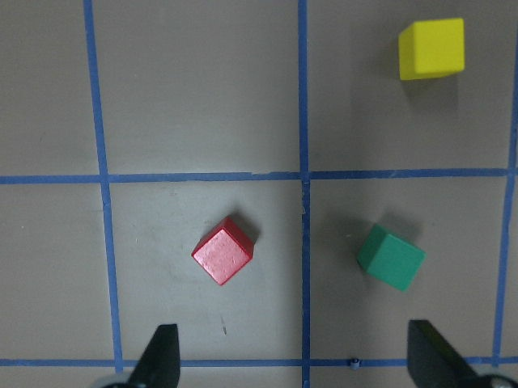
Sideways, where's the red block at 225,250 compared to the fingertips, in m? left by 0.05
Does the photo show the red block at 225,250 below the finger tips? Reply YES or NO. NO.
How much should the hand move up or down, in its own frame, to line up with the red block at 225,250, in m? down by 0.03
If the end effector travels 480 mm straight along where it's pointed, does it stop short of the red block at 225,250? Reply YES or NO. NO.
